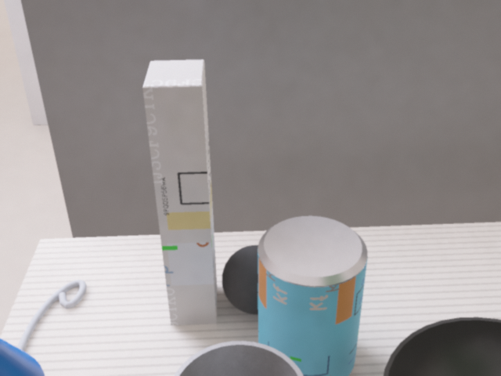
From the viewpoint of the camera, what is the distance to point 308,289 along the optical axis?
372mm

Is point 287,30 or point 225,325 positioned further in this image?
point 287,30

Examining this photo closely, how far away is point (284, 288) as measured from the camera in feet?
1.244

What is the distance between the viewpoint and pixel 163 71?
1.294 ft

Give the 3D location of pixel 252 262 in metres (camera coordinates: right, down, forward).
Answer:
(0.002, 0.059, 0.470)

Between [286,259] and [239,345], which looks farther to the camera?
[286,259]

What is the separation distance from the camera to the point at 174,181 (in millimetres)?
412

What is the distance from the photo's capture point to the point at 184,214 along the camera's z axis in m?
0.427

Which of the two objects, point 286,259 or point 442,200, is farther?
point 442,200

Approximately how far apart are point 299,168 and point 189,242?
11.53 inches

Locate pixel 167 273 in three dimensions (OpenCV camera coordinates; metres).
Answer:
(-0.064, 0.066, 0.457)

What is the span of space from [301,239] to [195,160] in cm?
9.0

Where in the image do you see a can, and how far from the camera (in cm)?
(311, 293), 37.4 cm

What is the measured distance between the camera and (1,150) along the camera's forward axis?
2.082 metres

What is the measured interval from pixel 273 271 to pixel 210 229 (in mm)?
74

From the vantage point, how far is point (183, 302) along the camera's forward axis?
1.555 feet

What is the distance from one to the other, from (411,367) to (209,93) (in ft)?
1.200

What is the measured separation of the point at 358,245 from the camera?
39.7 cm
